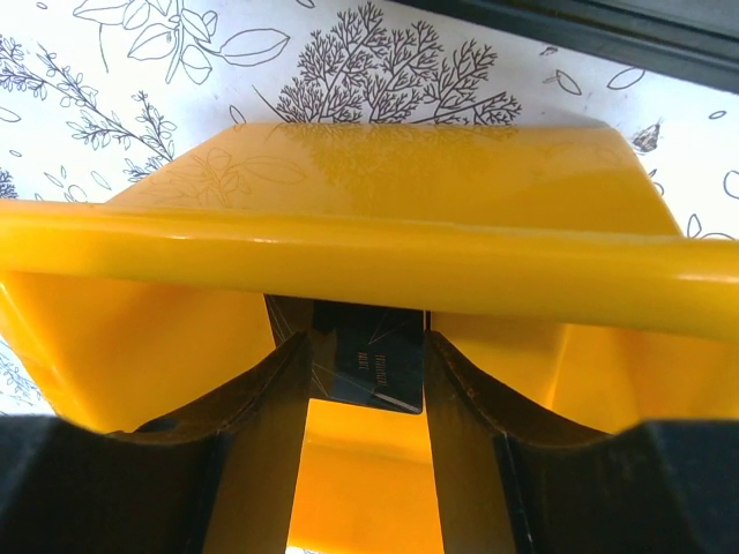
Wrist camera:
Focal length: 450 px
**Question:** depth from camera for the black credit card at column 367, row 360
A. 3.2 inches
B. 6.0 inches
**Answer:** B.

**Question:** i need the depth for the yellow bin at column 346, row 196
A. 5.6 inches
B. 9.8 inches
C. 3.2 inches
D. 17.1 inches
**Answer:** C.

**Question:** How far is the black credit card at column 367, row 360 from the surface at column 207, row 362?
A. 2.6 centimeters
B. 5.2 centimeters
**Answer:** B.

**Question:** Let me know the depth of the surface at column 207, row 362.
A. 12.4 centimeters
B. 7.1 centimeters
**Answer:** A.

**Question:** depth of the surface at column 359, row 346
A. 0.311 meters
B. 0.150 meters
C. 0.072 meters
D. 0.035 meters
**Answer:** B.

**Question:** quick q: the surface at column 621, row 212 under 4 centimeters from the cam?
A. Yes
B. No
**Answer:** B.

